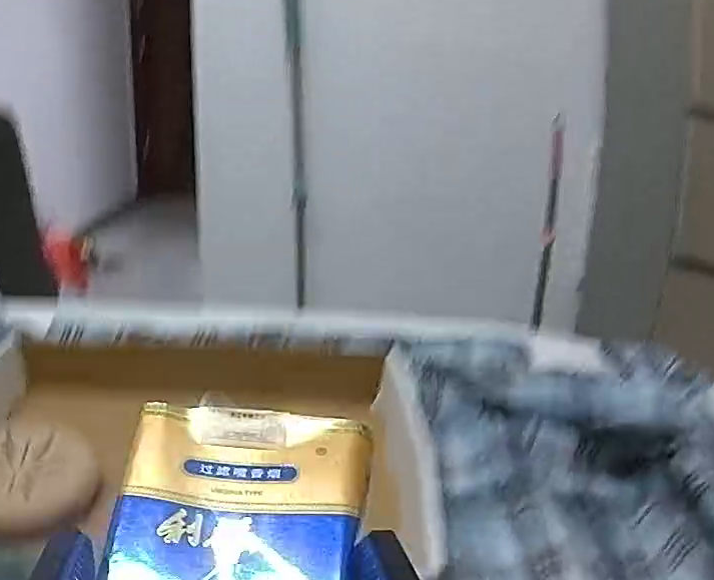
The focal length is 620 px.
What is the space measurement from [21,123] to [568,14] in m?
2.482

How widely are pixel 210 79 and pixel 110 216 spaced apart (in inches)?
106.22

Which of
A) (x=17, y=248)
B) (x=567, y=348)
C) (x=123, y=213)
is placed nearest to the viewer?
(x=567, y=348)

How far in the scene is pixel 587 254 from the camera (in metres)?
1.420

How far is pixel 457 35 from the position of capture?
1294 mm

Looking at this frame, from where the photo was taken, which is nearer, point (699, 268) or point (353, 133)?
point (699, 268)

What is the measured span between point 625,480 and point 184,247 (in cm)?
313.8

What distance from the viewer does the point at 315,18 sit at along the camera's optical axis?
4.260 ft

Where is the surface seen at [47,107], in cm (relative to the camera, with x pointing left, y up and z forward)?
(154.7, 101.0, 283.4)

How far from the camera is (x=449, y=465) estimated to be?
0.331 metres

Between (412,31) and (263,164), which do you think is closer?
(412,31)

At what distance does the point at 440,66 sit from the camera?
1319 mm

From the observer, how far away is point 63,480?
253 mm

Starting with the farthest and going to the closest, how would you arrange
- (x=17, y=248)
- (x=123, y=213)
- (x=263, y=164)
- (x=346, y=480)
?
1. (x=123, y=213)
2. (x=263, y=164)
3. (x=17, y=248)
4. (x=346, y=480)

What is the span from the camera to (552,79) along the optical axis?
1.307 m

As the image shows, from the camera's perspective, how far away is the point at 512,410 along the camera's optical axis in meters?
0.360

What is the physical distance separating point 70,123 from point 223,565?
351.9 cm

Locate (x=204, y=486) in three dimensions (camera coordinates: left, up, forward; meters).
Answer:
(0.032, -0.041, 0.123)

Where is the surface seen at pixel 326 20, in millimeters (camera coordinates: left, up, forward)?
(40, 608, 1300)

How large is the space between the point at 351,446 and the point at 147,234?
3529 millimetres

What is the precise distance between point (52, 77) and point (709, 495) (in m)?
3.366

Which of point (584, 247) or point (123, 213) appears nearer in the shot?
point (584, 247)

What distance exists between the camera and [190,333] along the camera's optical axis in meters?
0.460
